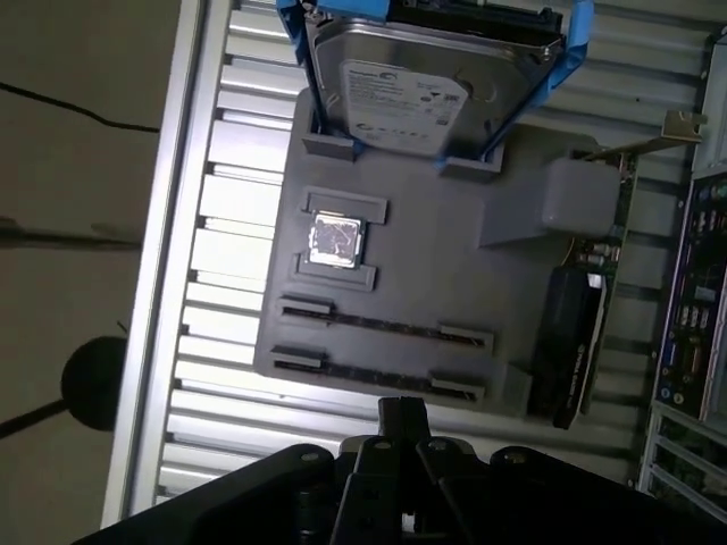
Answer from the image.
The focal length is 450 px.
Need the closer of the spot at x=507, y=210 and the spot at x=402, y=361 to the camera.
spot at x=507, y=210
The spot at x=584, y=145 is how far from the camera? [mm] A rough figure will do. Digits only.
317
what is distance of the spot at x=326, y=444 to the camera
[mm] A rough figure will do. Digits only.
326
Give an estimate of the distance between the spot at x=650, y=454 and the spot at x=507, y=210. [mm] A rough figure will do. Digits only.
205
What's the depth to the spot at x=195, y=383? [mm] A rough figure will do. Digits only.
327
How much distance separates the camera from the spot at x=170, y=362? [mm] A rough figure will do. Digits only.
324
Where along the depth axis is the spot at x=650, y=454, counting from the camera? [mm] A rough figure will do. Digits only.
305
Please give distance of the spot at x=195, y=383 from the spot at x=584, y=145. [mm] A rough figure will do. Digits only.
328
